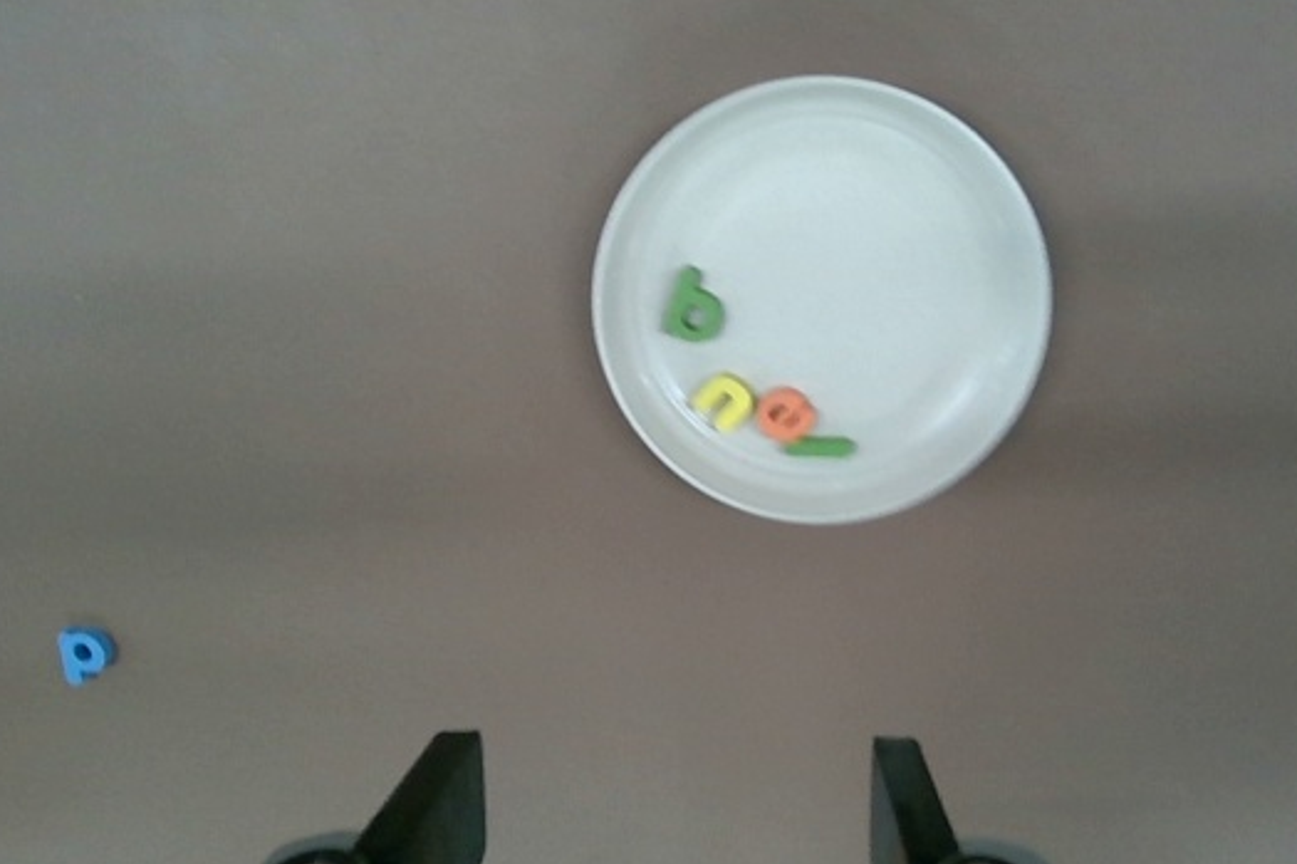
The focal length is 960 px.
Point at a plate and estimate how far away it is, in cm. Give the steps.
Pixel: (825, 293)
Opposite edges: (662, 139), (982, 460)
Size in the image = sqrt((982 - 662)**2 + (460 - 139)**2) = 453 px
True size ~ 20.0 cm
Distance = focal length * true size / size in the image = 960 * 20.0 / 453 = 42.4 cm
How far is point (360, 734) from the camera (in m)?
0.540
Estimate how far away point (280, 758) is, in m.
0.549
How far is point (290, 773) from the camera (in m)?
0.552
